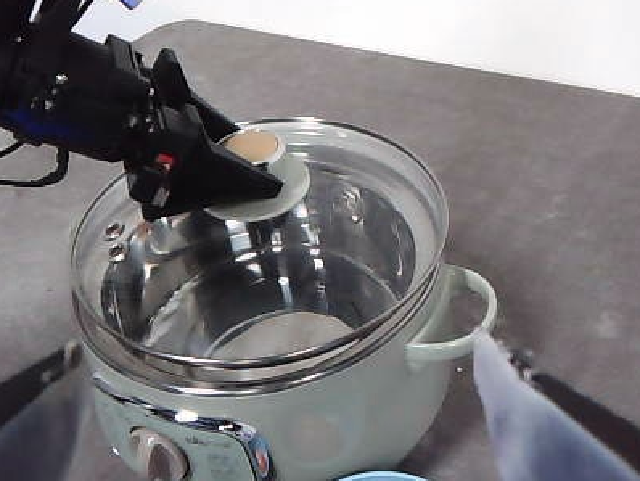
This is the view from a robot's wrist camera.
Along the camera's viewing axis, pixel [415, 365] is 417 millimetres out.
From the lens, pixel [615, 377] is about 525 millimetres away.
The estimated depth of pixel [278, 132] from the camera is 522 millimetres.
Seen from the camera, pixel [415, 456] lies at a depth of 493 millimetres.
